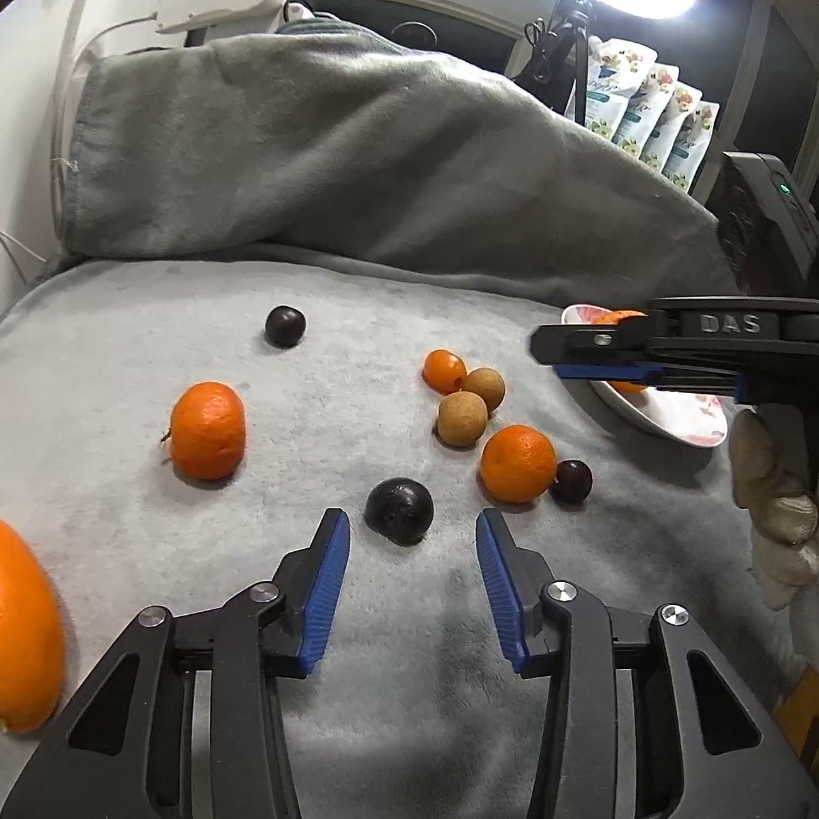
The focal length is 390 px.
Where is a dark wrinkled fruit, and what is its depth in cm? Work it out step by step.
Position in the image: (397, 507)
Edge pixels: (371, 491), (429, 526)
Span in pixels = sqrt((429 - 371)**2 + (526 - 491)**2) = 68 px
Actual span ~ 2.7 cm
Distance = focal length * actual span / span in pixels = 390 * 2.7 / 68 = 15.5 cm
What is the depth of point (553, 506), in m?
0.187
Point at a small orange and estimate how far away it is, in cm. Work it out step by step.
Position in the image: (516, 462)
Edge pixels: (517, 424), (517, 503)
Span in pixels = 503 - 424 = 79 px
Actual span ~ 3.7 cm
Distance = focal length * actual span / span in pixels = 390 * 3.7 / 79 = 18.3 cm
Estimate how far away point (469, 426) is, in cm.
19.3
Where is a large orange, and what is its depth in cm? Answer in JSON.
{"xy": [205, 433], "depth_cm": 13.4}
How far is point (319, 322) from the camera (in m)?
0.247
